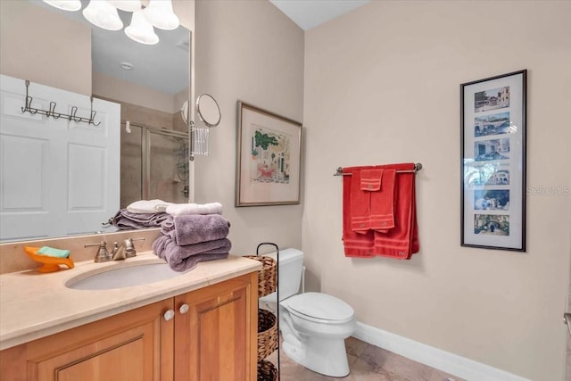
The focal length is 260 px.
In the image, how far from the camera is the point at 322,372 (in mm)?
1663

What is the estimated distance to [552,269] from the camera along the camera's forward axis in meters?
1.41

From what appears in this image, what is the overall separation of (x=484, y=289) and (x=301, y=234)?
136 centimetres

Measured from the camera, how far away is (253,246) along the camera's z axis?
1941 mm

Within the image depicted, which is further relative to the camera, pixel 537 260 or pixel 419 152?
pixel 419 152

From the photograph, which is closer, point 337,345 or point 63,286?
point 63,286

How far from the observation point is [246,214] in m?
1.90

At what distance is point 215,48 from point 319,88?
98 centimetres

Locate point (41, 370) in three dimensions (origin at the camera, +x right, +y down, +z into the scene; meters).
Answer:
(-0.58, 0.43, 0.62)

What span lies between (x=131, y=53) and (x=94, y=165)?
0.61 meters

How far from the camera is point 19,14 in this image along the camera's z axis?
1.02 m

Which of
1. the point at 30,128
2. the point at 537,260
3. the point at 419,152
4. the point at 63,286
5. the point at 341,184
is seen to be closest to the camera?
the point at 63,286

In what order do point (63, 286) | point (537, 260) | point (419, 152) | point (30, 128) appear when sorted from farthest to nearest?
point (419, 152)
point (537, 260)
point (30, 128)
point (63, 286)

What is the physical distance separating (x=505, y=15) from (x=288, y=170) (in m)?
1.68

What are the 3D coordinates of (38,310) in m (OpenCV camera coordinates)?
(-0.63, 0.30, 0.66)

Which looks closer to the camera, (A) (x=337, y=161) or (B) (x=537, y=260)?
(B) (x=537, y=260)

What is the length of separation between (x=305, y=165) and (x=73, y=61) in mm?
1711

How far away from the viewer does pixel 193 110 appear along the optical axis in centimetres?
153

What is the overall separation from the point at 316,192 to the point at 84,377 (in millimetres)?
1891

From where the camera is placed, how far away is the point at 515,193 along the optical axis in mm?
1491

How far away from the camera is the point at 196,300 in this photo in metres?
0.91

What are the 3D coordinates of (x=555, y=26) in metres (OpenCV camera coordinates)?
(1.46, -0.89, 1.41)

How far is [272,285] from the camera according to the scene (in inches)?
51.8
